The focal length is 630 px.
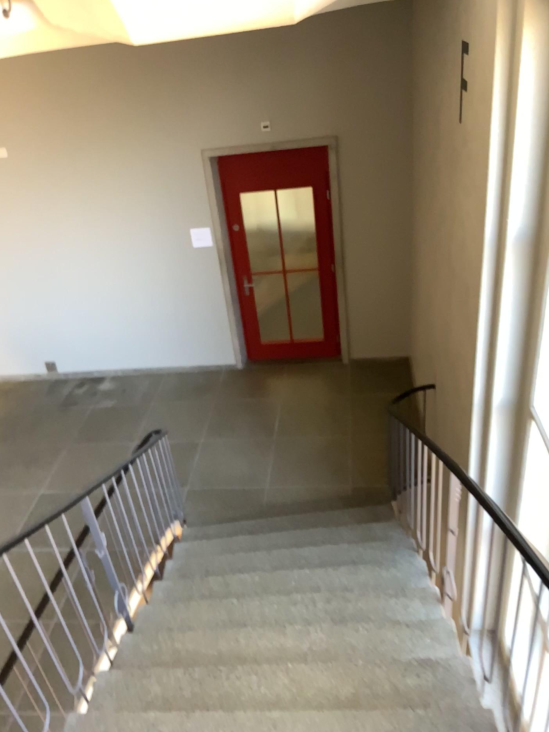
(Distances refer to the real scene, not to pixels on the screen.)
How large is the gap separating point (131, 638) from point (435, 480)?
191 cm

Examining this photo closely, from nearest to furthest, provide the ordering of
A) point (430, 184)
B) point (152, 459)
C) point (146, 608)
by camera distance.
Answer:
point (146, 608)
point (152, 459)
point (430, 184)

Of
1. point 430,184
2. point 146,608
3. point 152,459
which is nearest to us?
point 146,608

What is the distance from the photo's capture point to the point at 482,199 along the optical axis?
281cm

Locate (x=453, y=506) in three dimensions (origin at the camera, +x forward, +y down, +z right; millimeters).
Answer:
(3789, 845, 1076)

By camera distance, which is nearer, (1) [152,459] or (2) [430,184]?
(1) [152,459]

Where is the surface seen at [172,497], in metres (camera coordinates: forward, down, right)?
(4.41, 0.92, -0.71)

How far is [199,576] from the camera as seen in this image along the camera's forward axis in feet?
12.3

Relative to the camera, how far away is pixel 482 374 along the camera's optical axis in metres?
3.23

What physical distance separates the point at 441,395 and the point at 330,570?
1.27m

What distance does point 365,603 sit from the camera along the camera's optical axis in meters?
3.21

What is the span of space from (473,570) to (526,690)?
0.85 metres

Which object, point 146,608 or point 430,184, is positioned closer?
point 146,608

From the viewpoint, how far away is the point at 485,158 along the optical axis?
2.69 m

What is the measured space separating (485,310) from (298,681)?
188 centimetres

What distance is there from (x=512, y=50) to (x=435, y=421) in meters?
2.40

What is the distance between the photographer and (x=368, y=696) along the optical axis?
2.46 meters

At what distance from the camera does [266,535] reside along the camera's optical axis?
14.2 feet

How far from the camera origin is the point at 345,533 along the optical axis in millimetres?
4234

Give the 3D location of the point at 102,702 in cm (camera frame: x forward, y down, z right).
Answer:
(253, 135, -69)

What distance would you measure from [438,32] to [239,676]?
3797 millimetres

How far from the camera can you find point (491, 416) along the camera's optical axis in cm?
327
